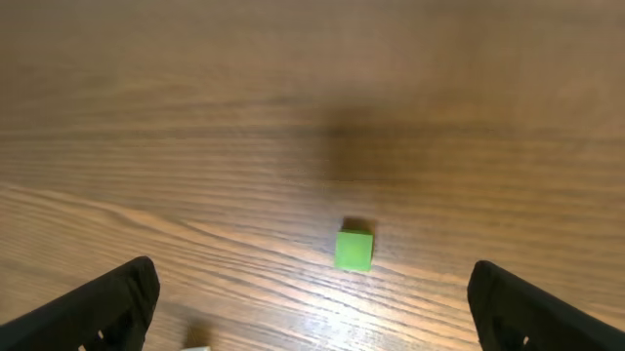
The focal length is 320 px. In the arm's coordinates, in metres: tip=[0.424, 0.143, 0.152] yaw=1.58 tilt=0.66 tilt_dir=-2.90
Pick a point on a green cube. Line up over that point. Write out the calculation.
Green cube: at (354, 249)
Spot straight below the gripper: (346, 247)
Offset right in the image ≈ 0.005 m
Offset up in the image ≈ -0.001 m
Image right, in the arm's axes = (cos(yaw), sin(yaw)) = (cos(1.58), sin(1.58)) = (-0.009, 1.000)
Image up, in the arm's axes = (-sin(yaw), cos(yaw)) = (-1.000, -0.009)
Move = offset right · image right + offset up · image up = 0.005 · (-0.009, 1.000) + (-0.001) · (-1.000, -0.009) = (0.001, 0.005) m
New position = tip + move = (0.424, 0.143) + (0.001, 0.005) = (0.425, 0.148) m
Length of the move = √(0.001² + 0.005²) = 0.005 m
Lined up already (within 0.02 m)? 0.005 < 0.02, so yes
